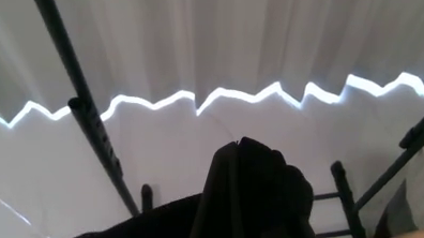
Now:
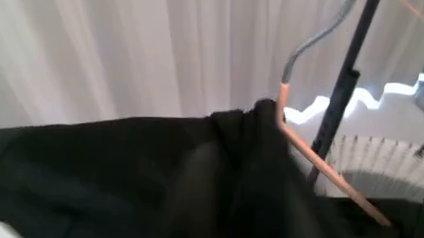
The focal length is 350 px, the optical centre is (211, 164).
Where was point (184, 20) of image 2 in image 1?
out of view
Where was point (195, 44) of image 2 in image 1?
out of view
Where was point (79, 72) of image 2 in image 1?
[164, 11]
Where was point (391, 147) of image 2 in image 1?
out of view
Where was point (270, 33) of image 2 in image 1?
out of view
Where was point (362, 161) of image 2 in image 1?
out of view
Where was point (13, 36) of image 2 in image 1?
out of view
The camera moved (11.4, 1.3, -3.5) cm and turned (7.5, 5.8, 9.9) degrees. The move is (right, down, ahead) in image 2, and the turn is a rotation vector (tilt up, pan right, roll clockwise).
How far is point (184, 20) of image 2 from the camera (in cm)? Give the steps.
Same point in image 1: out of view, so can't triangulate
Depth by eye ≈ 116.8 cm
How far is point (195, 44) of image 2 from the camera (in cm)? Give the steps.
Same point in image 1: out of view, so can't triangulate
Depth by eye ≈ 125.0 cm
